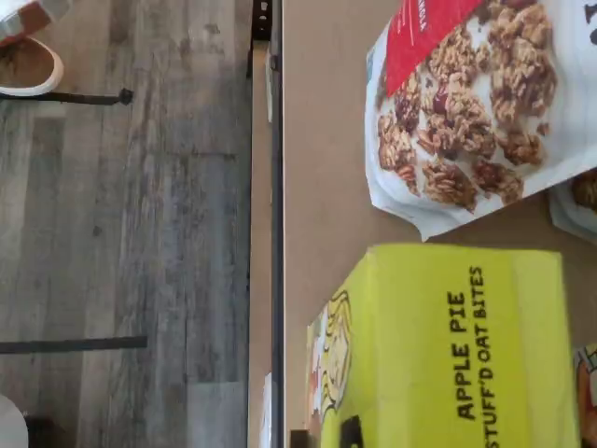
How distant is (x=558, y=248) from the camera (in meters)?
0.308

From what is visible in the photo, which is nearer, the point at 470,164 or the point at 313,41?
the point at 470,164

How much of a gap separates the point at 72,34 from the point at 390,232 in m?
1.041

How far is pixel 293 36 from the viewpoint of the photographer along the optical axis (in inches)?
12.98

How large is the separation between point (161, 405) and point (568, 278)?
0.778 meters

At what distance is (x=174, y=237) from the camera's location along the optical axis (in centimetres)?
101.8

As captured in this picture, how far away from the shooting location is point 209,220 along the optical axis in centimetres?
103.6

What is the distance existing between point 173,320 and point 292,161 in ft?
2.393

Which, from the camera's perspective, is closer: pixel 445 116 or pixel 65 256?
pixel 445 116

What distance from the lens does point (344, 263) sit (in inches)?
11.51

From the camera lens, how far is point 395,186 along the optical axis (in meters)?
0.277

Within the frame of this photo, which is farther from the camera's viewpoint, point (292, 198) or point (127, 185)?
point (127, 185)

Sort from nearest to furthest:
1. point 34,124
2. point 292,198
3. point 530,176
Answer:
1. point 530,176
2. point 292,198
3. point 34,124

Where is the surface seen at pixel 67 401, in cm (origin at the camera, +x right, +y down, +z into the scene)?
(-38.6, 27.1, 91.6)

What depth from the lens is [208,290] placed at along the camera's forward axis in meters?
0.997

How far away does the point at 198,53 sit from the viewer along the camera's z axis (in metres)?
1.140

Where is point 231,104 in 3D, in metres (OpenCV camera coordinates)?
(-0.148, -0.257, 1.115)

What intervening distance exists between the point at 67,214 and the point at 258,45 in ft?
1.532

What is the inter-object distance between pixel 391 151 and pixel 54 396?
843mm

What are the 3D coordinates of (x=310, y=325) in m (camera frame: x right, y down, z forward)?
(0.002, 0.045, 0.280)

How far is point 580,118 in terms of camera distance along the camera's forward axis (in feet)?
0.592

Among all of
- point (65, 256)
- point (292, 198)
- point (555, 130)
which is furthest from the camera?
point (65, 256)

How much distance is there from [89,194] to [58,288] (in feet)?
0.580
